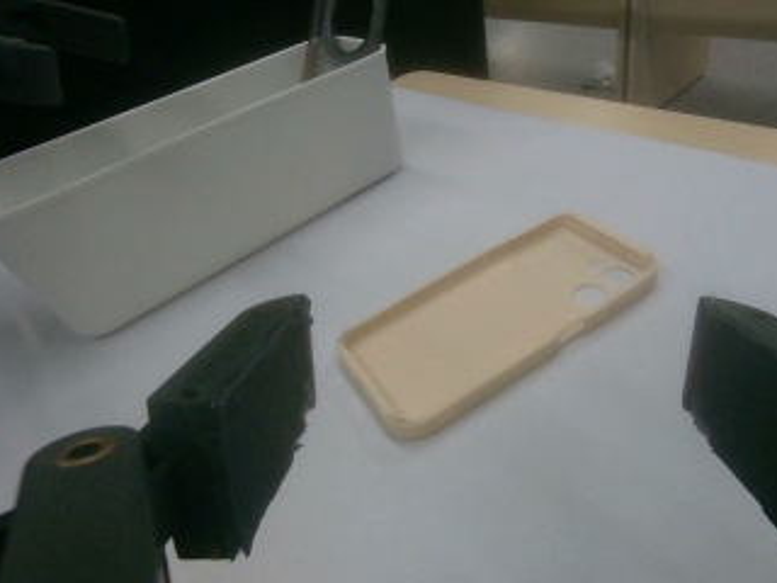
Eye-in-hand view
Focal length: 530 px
**Question:** Say how far the bin seen at column 180, row 207 is from the beige case seen at column 498, row 317. Give it in centimetres.
**Answer:** approximately 20.6 centimetres

**Question:** From where this photo was taken, how far away is the bin seen at column 180, row 207? Give it in centimetres.
**Answer:** approximately 32.3 centimetres

**Question:** What is the length of the bin seen at column 180, row 207 at its widest or tallest, whichever is longer? Give it in centimetres.
**Answer:** approximately 25.9 centimetres

